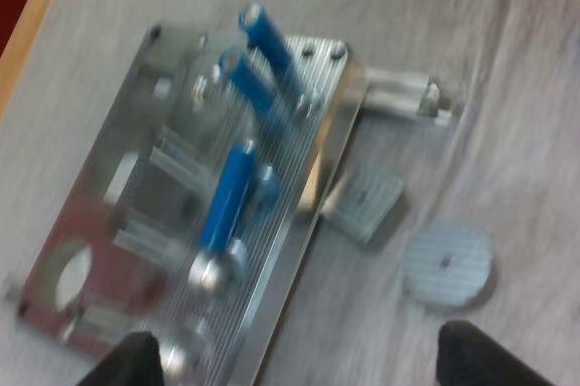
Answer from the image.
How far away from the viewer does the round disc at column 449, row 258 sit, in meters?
0.352

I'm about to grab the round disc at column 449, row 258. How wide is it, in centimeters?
4.8

